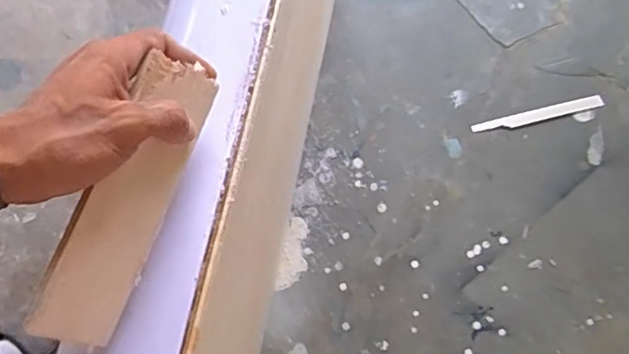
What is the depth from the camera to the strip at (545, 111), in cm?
108.9
